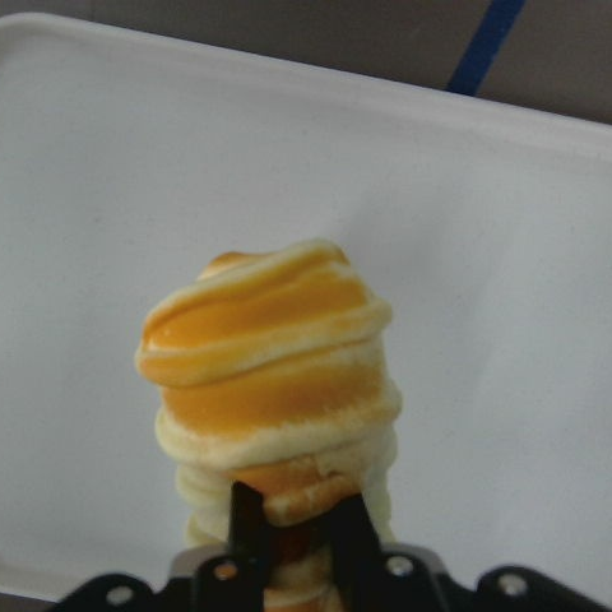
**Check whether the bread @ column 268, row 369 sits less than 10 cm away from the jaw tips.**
Yes

